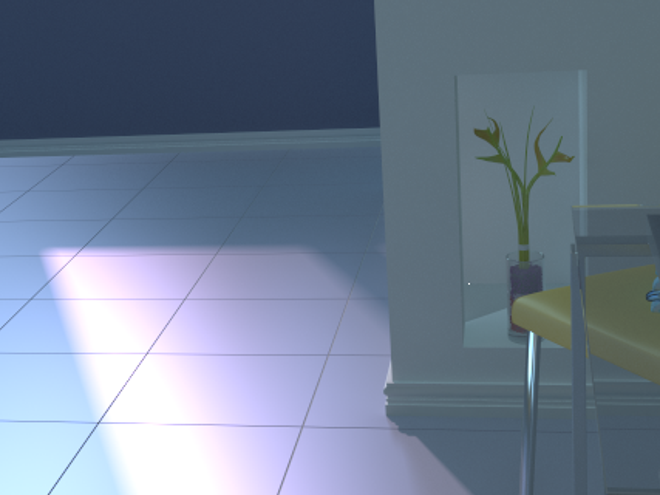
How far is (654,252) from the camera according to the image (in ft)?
4.79

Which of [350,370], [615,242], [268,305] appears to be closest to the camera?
[615,242]

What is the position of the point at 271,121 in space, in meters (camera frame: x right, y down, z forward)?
(-0.20, -0.43, 4.69)

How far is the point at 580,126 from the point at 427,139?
0.39 meters

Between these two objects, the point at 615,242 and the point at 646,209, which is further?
the point at 646,209

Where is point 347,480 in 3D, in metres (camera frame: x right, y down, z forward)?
(0.03, 0.39, 2.30)

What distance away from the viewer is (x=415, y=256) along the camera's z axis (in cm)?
246

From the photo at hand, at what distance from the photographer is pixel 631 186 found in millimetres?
2371

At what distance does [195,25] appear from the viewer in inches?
182

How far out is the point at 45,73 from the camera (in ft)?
15.6

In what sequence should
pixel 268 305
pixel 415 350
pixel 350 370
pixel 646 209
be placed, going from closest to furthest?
pixel 646 209, pixel 415 350, pixel 350 370, pixel 268 305

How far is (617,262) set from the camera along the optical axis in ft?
4.71

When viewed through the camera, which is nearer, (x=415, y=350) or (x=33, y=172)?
(x=415, y=350)

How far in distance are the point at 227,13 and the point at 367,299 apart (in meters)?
1.75

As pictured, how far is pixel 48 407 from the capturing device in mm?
2643

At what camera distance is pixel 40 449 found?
2461mm

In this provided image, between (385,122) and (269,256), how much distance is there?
1186 millimetres

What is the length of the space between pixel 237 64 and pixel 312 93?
0.91ft

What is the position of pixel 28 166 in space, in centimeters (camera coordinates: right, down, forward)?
(-105, -28, 469)

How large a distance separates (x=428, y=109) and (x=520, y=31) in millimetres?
199

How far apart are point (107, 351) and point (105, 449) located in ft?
1.62

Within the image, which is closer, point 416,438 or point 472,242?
point 416,438

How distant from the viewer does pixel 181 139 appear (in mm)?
4738
